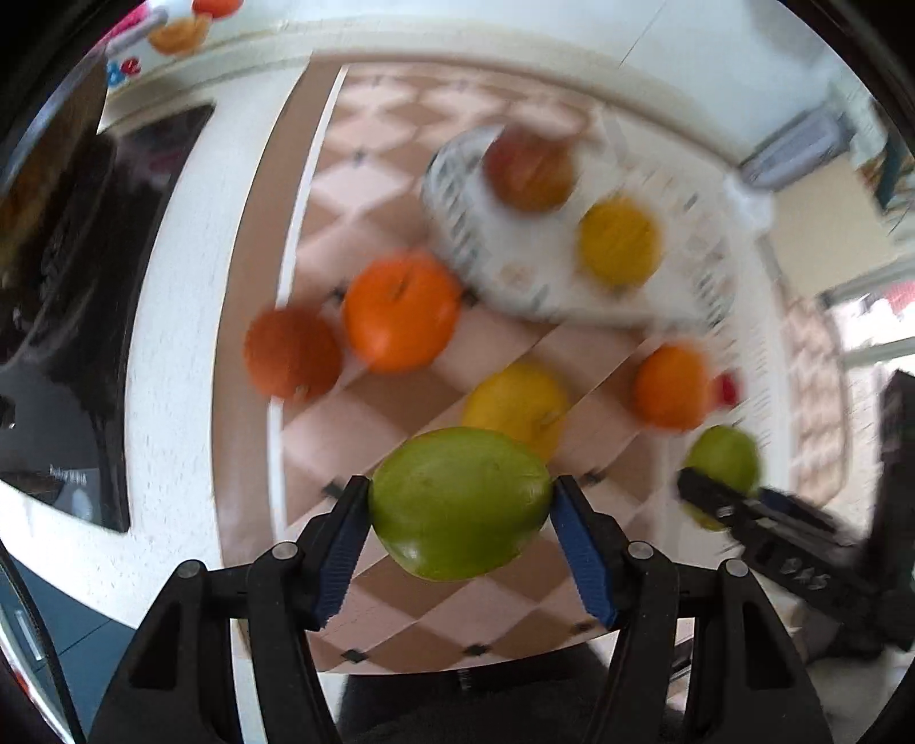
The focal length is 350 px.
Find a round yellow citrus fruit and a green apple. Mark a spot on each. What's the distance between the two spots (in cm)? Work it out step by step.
Round yellow citrus fruit: pixel (519, 401), depth ≈ 17.1 cm
Green apple: pixel (458, 499), depth ≈ 10.1 cm
Gap in the image plane ≈ 4.0 cm
Depth gap = 17.1 - 10.1 = 7.0 cm
Distance = √(gap in the image plane² + depth gap²) = √(4.0² + 7.0²) = 8.1 cm
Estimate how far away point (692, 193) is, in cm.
28.5
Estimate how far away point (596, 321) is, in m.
0.218
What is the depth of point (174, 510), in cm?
17.9
